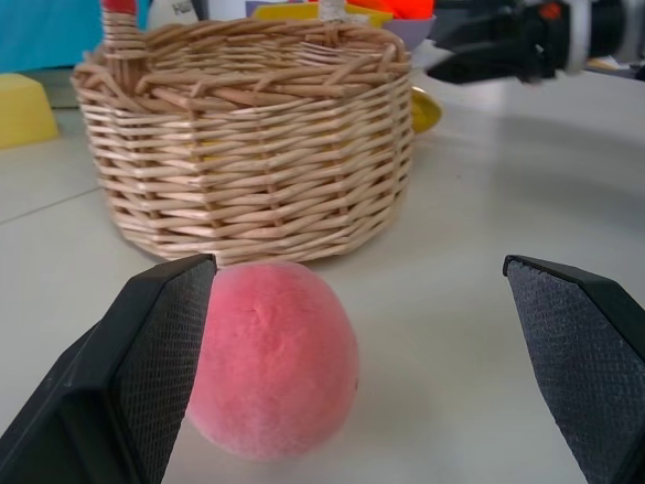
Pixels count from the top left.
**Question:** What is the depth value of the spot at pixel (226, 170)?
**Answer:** ~20.3 centimetres.

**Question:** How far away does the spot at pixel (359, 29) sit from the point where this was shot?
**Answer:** ~30.4 centimetres.

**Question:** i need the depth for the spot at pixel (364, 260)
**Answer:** ~25.4 centimetres.

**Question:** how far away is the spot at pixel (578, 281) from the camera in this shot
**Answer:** ~7.6 centimetres.

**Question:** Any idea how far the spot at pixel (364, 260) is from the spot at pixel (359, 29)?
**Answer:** ~16.8 centimetres.

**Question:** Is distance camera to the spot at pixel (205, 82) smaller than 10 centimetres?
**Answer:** No.

